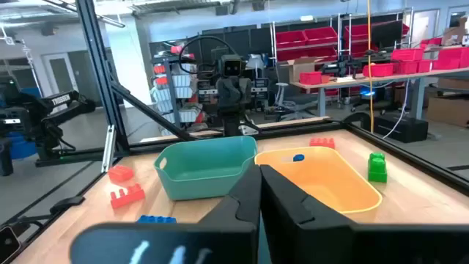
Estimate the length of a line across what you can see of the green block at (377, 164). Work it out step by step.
Physical size ≈ 5.6 cm
Opposite edges: (377, 152), (377, 181)
Apparent size = 181 - 152 = 29 px
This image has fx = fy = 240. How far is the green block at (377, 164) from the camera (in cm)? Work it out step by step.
Distance = focal length · physical size / apparent size = 240 · 5.6 / 29 = 46.3 cm
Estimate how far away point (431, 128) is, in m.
2.939
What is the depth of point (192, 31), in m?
4.593
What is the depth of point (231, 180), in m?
0.427
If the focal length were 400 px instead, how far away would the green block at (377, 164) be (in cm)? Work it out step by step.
Distance = focal length · physical size / apparent size = 400 · 5.6 / 29 = 77.2 cm
